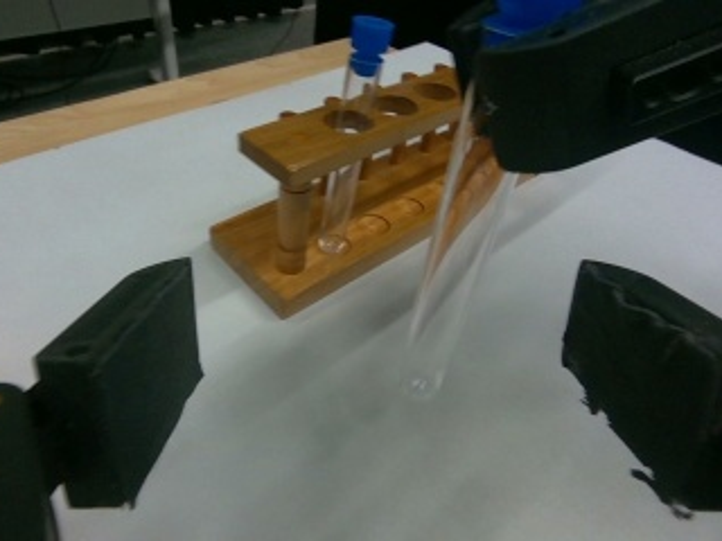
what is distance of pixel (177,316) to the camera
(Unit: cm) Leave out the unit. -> 8.7
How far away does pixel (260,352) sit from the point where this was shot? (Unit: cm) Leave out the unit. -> 22.4
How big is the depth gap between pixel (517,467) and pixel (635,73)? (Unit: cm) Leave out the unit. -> 12.2
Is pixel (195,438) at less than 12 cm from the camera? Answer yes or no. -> no
